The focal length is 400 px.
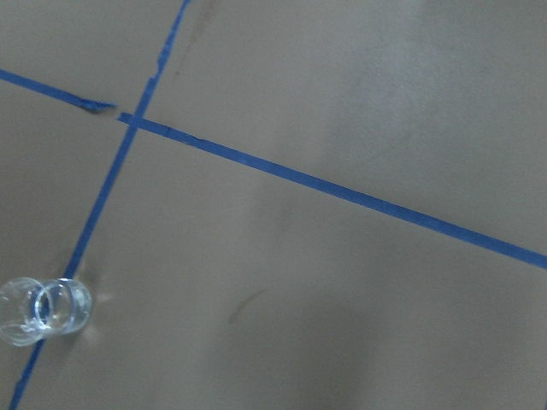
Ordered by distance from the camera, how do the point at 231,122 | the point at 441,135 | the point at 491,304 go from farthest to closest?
1. the point at 231,122
2. the point at 441,135
3. the point at 491,304

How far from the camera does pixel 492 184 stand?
327 mm

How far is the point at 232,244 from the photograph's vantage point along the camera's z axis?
0.346 m

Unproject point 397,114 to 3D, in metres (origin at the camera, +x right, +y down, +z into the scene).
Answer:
(0.108, -0.078, 0.347)

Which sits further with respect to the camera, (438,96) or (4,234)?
(4,234)

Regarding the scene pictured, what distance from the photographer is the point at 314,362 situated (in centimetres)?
32.2

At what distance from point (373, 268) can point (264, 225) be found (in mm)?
99

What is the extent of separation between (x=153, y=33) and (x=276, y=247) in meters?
0.244

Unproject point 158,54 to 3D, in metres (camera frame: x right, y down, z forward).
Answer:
(-0.113, -0.146, 0.386)

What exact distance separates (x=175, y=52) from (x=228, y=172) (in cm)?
13.3

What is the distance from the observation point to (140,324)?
1.129 feet

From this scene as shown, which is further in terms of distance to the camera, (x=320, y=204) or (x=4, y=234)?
(x=4, y=234)

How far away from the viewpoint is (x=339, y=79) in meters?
0.359

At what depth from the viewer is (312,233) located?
33.9 cm

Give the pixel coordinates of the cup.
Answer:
(43, 310)

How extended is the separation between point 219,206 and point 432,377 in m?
0.223

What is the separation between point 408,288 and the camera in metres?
0.322

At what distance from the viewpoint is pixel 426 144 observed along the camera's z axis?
339 mm
